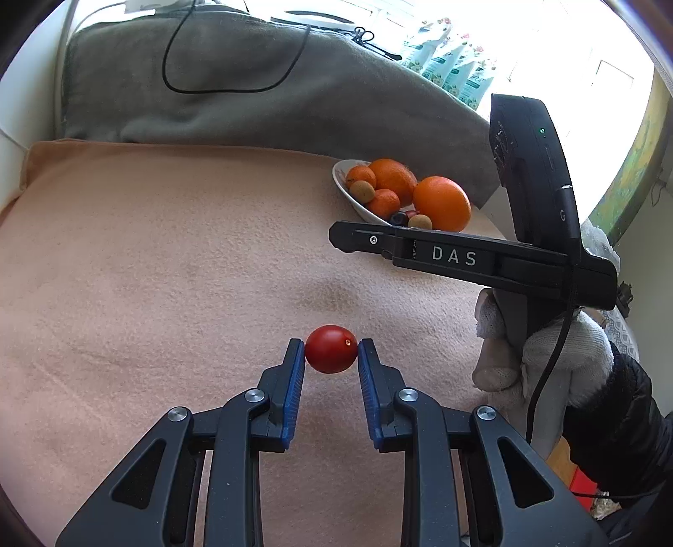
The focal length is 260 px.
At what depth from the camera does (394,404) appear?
0.244 ft

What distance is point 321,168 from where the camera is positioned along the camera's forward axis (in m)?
0.34

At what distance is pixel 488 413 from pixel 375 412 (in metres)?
0.04

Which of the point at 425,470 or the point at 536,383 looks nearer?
the point at 425,470

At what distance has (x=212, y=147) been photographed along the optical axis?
0.923 ft

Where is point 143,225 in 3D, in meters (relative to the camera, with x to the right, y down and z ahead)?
(-0.161, -0.047, 0.175)

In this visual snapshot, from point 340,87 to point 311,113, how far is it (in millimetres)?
52

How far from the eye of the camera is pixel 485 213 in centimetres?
57.5

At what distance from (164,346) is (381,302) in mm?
163

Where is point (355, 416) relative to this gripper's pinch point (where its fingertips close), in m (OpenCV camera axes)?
(0.014, 0.045, 0.005)

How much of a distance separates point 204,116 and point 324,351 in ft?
1.01

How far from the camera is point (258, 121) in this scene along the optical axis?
26.5 centimetres

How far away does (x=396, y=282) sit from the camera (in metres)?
0.23

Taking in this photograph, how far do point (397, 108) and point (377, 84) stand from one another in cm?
5.3

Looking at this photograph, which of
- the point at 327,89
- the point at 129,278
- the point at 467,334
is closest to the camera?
the point at 129,278

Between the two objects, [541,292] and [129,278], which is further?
[129,278]

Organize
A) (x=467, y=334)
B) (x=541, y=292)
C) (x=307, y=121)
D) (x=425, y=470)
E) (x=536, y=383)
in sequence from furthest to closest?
(x=307, y=121) > (x=467, y=334) > (x=536, y=383) > (x=541, y=292) > (x=425, y=470)

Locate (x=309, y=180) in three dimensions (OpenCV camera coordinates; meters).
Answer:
(-0.028, -0.124, 0.307)

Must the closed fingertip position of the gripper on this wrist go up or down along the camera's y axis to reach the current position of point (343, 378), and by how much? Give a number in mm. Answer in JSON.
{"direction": "down", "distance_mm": 26}

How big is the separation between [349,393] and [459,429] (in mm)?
90

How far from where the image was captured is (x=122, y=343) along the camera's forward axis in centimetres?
11.3

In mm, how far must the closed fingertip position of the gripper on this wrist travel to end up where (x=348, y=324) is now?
52

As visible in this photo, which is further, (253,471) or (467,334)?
(467,334)

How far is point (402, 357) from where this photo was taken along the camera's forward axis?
0.573 ft

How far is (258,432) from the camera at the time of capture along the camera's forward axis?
6.4 cm

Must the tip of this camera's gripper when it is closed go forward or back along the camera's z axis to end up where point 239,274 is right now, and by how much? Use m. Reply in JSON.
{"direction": "forward", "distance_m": 0.051}

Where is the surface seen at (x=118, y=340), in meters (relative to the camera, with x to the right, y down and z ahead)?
(-0.127, 0.036, 0.112)
